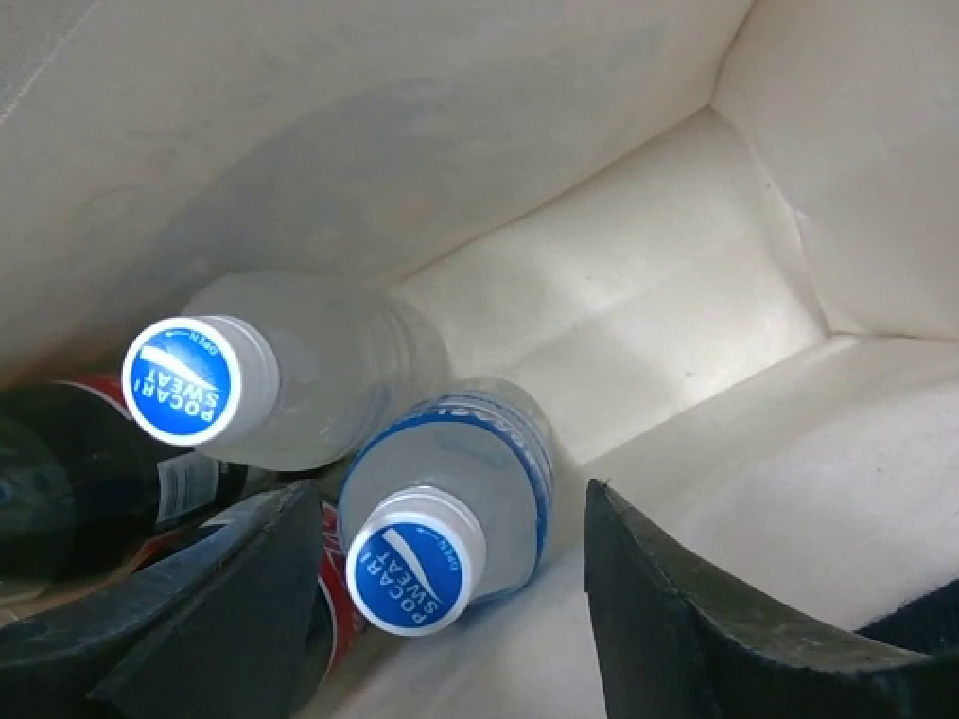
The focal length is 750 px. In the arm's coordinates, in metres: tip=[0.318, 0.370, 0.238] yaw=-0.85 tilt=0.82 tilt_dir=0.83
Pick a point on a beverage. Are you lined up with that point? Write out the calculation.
Beverage: pixel (447, 496)
Where the gripper would land, going straight down: (479, 463)
Gap right in the picture ≈ -0.005 m
Gap up in the picture ≈ -0.006 m
Picture right, in the arm's axes = (cos(yaw), sin(yaw)) = (cos(-0.85), sin(-0.85)) = (0.660, -0.751)
Picture up, in the arm's axes = (-sin(yaw), cos(yaw)) = (0.751, 0.660)
Move = gap right × picture right + gap up × picture up = -0.005 × (0.660, -0.751) + (-0.006) × (0.751, 0.660) = (-0.008, 0.000) m
New position = tip + move = (0.318, 0.370) + (-0.008, 0.000) = (0.310, 0.370) m
Length of the move = √((-0.008)² + 0.000²) = 0.008 m
Lined up (within 0.02 m)? 0.008 < 0.02, so yes
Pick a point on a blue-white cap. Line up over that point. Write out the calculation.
Blue-white cap: pixel (417, 557)
Where the gripper would land, going straight down: (479, 463)
Gap right in the picture ≈ -0.010 m
Gap up in the picture ≈ -0.017 m
Picture right, in the arm's axes = (cos(yaw), sin(yaw)) = (cos(-0.85), sin(-0.85)) = (0.660, -0.751)
Picture up, in the arm's axes = (-sin(yaw), cos(yaw)) = (0.751, 0.660)
Move = gap right × picture right + gap up × picture up = -0.010 × (0.660, -0.751) + (-0.017) × (0.751, 0.660) = (-0.019, -0.004) m
New position = tip + move = (0.318, 0.370) + (-0.019, -0.004) = (0.299, 0.366) m
Length of the move = √((-0.019)² + (-0.004)²) = 0.019 m
Lined up before the move (within 0.02 m)? 0.019 < 0.02, so yes
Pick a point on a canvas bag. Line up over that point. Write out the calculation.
Canvas bag: pixel (723, 201)
Where the gripper would land, going straight down: (479, 463)
Gap right in the picture ≈ 0.095 m
Gap up in the picture ≈ 0.102 m
Picture right, in the arm's axes = (cos(yaw), sin(yaw)) = (cos(-0.85), sin(-0.85)) = (0.660, -0.751)
Picture up, in the arm's axes = (-sin(yaw), cos(yaw)) = (0.751, 0.660)
Move = gap right × picture right + gap up × picture up = 0.095 × (0.660, -0.751) + 0.102 × (0.751, 0.660) = (0.139, -0.004) m
New position = tip + move = (0.318, 0.370) + (0.139, -0.004) = (0.457, 0.366) m
Length of the move = √(0.139² + (-0.004)²) = 0.139 m
Lined up before the move (within 0.02 m)? 0.139 ≥ 0.02, so no
